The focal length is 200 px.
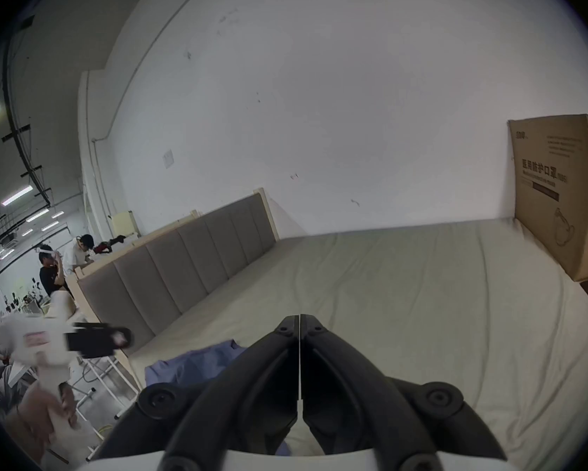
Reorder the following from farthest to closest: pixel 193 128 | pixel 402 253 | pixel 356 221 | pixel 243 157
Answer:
pixel 193 128 > pixel 243 157 > pixel 356 221 > pixel 402 253

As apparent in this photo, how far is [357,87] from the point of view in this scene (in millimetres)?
796

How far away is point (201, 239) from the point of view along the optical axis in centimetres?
89.4

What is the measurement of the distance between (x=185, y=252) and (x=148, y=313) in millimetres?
317

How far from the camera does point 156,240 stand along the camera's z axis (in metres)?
0.707

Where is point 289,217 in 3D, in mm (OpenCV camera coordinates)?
(-32, -119, 1322)

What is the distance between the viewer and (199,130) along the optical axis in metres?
1.388

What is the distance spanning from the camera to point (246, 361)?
67 millimetres

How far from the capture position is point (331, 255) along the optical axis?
2.997ft

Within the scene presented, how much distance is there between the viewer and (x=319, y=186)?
1.133 m

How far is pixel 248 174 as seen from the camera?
1337 millimetres

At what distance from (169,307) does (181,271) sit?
6.82 inches

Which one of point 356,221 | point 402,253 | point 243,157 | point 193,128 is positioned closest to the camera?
point 402,253

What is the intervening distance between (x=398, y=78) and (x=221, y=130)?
1205 millimetres

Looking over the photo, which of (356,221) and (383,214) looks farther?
(356,221)

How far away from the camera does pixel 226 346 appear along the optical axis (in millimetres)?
490

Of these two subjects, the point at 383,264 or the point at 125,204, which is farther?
the point at 125,204

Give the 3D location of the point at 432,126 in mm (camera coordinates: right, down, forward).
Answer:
(657, -520, 709)

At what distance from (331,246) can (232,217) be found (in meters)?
0.562

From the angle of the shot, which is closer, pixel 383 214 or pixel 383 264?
pixel 383 264

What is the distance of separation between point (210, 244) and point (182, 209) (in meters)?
1.315

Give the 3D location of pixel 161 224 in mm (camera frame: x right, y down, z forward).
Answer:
(-1823, -154, 2364)

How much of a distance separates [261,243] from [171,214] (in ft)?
5.116
